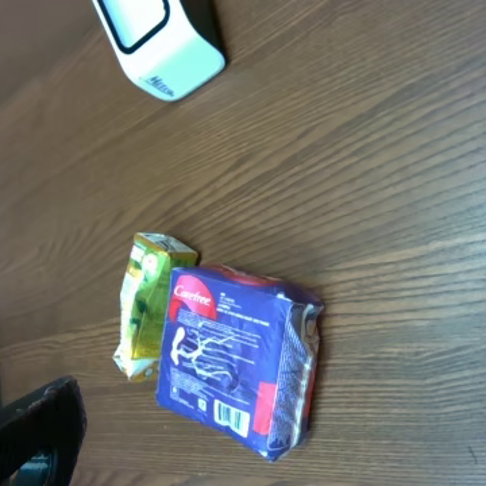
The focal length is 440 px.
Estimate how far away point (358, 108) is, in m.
0.35
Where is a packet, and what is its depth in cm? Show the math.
Location: (159, 254)
Edge pixels: (132, 381), (168, 237)
Apparent span = √((168 − 132)² + (381 − 237)²) = 148 px
Actual span ≈ 14.5 cm
Distance from the camera = focal length × actual span / apparent span = 440 × 14.5 / 148 = 43.1 cm
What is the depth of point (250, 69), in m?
0.41
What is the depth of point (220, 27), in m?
0.44
